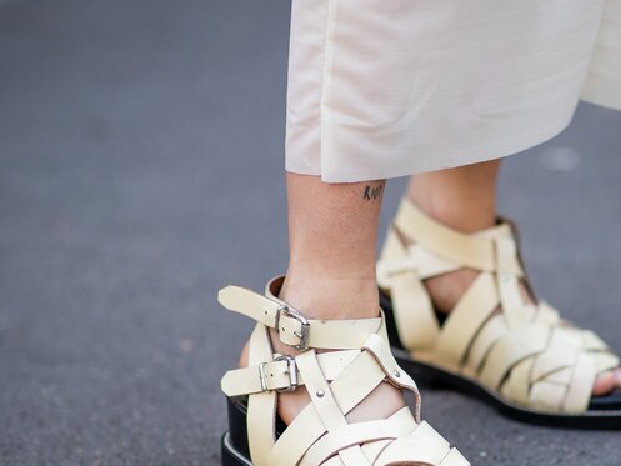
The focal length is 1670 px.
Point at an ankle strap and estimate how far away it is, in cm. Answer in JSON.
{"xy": [298, 321], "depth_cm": 125.7}
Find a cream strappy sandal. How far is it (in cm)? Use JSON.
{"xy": [339, 452], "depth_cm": 124.8}
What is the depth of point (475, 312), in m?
1.473
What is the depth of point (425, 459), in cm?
124.8
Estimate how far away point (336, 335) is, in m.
1.269
